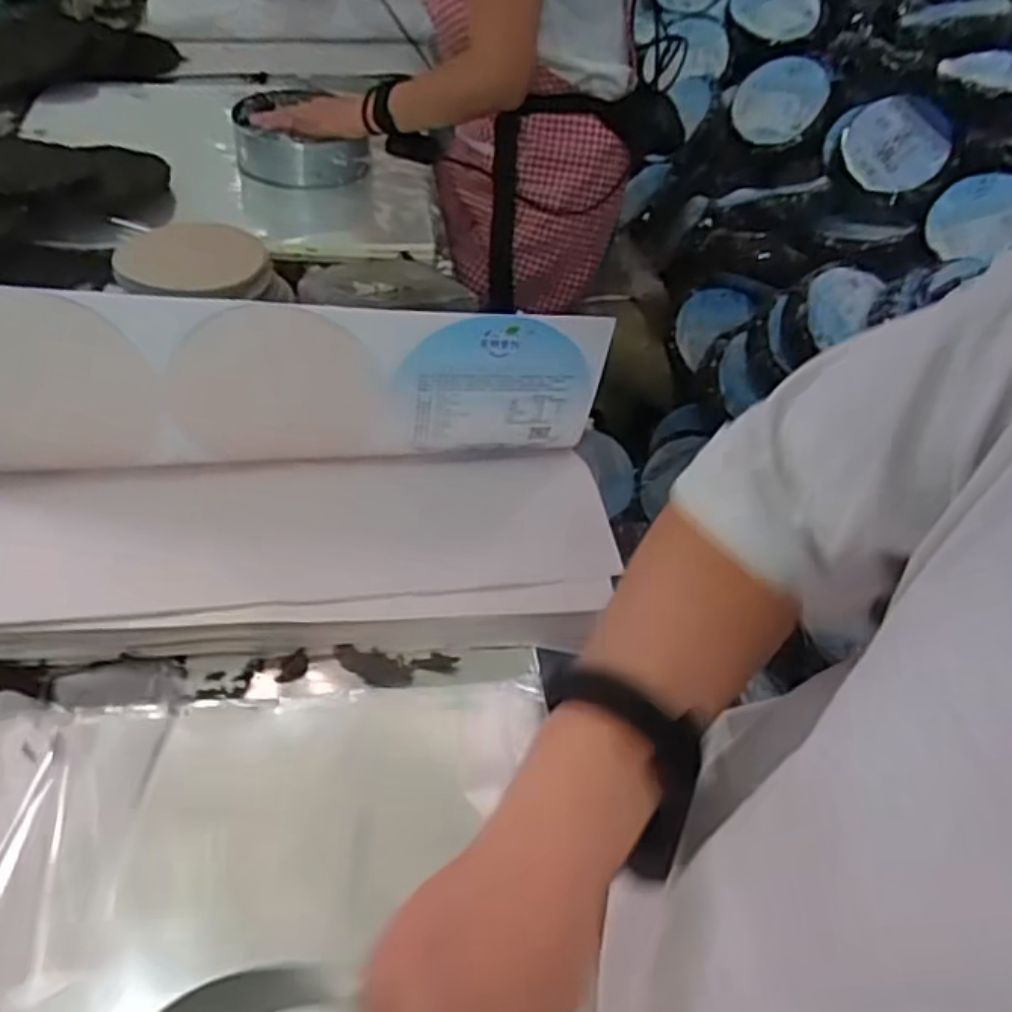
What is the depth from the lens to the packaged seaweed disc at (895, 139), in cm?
114.5
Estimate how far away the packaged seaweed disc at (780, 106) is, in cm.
130.0
